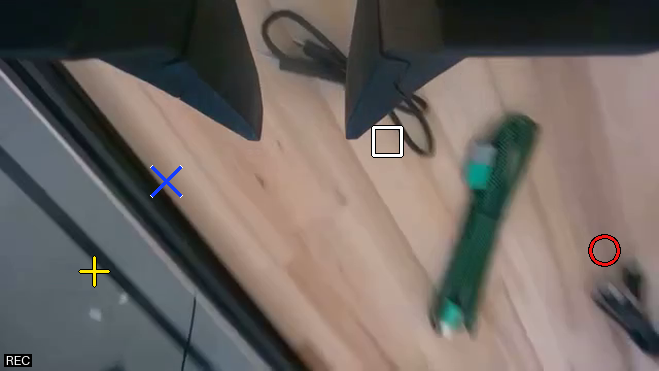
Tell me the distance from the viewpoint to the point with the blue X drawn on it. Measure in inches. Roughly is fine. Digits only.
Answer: 9
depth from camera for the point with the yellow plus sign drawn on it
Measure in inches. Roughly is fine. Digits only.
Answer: 52
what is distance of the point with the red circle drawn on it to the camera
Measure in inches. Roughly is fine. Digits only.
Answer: 9
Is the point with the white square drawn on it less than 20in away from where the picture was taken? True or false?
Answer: True.
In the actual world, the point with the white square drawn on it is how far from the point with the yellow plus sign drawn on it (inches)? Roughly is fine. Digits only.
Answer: 60
